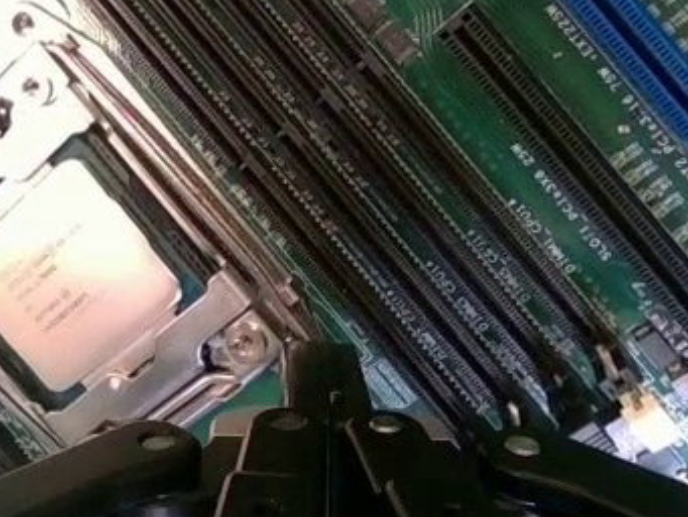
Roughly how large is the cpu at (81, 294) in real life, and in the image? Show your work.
True size: about 3.8 cm
Opposite edges: (9, 215), (128, 346)
Size in the image = sqrt((128 - 9)^2 + (346 - 215)^2) = 177 px
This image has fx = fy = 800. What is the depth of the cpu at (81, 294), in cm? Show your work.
Depth = focal length * true size / size in the image = 800 * 3.8 / 177 = 17.2 cm
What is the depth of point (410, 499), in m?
0.089
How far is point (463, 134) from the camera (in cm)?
15.2
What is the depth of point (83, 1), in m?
0.161
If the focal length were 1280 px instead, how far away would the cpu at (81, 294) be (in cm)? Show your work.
Depth = focal length * true size / size in the image = 1280 * 3.8 / 177 = 27.5 cm
